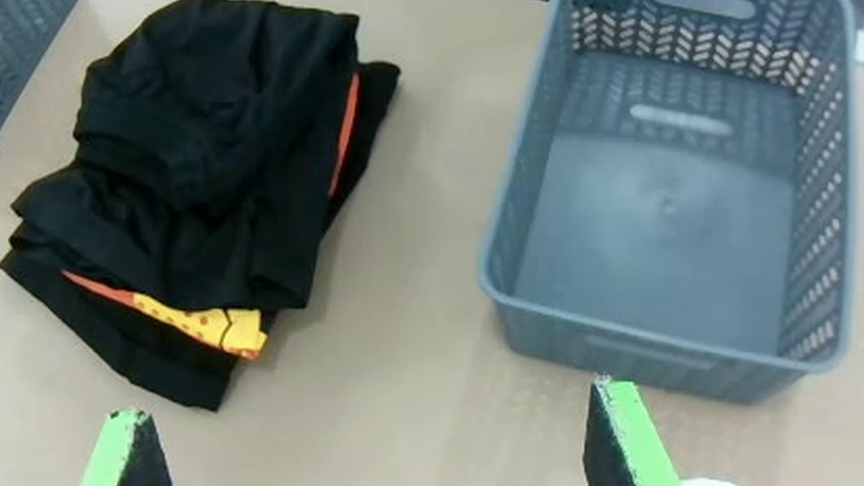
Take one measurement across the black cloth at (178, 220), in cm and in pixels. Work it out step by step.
Physical size ≈ 30.6 cm
Opposite edges: (103, 358), (294, 8)
Size in the image = sqrt((294 - 103)^2 + (358 - 8)^2) = 399 px
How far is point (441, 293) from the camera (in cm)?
56.8
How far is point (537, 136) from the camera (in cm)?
53.6
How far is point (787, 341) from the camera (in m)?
0.486
